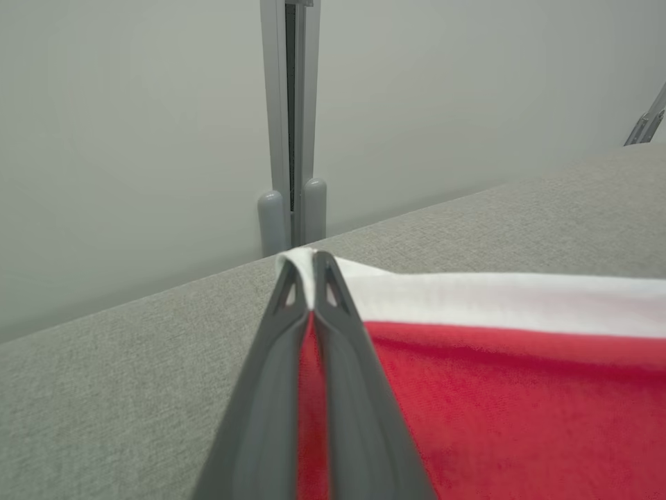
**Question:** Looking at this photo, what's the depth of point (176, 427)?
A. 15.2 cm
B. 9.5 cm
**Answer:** A. 15.2 cm

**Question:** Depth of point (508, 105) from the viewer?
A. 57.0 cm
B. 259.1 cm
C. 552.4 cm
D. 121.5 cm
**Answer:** A. 57.0 cm

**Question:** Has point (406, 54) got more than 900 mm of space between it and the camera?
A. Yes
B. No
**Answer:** B. No

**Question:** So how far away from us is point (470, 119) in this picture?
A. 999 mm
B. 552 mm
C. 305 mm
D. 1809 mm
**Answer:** B. 552 mm

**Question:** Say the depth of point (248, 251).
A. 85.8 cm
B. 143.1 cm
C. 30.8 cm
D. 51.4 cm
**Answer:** D. 51.4 cm

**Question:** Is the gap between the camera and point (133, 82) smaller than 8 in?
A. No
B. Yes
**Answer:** A. No

